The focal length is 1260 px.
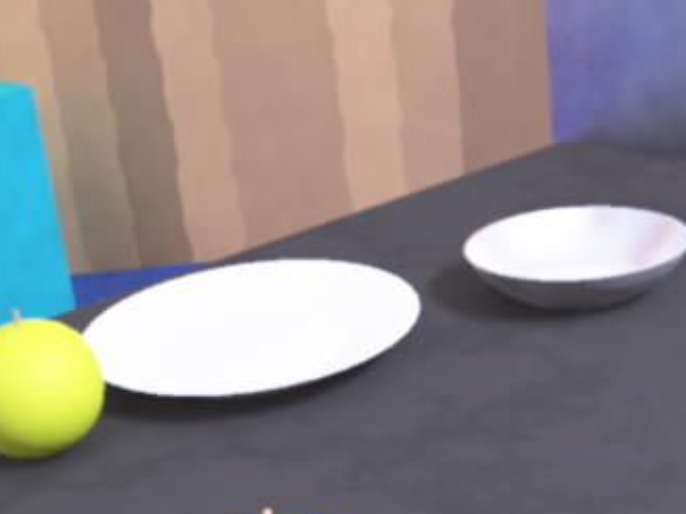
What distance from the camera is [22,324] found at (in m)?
0.684

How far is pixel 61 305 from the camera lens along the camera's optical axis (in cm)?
277.5

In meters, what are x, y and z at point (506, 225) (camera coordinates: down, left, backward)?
(-0.021, -0.110, -0.883)

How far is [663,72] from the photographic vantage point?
1080 millimetres

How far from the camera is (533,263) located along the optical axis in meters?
0.876

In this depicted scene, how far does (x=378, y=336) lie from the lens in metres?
0.770

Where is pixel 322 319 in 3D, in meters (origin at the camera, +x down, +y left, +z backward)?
(0.042, 0.014, -0.832)

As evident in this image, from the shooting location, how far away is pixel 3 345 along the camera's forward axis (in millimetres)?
665

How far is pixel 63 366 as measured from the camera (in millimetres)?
664

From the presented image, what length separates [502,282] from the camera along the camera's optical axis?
0.796 meters

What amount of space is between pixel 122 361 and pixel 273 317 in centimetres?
11.5
